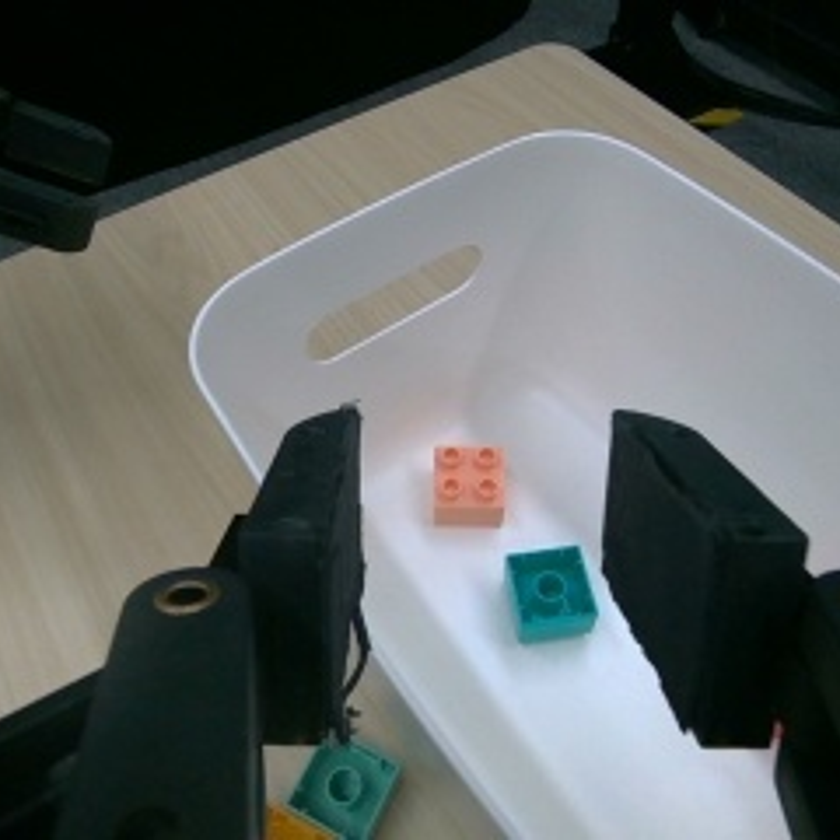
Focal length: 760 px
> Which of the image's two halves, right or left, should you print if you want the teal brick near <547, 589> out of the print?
left
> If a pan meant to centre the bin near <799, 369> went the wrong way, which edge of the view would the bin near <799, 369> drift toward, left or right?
right
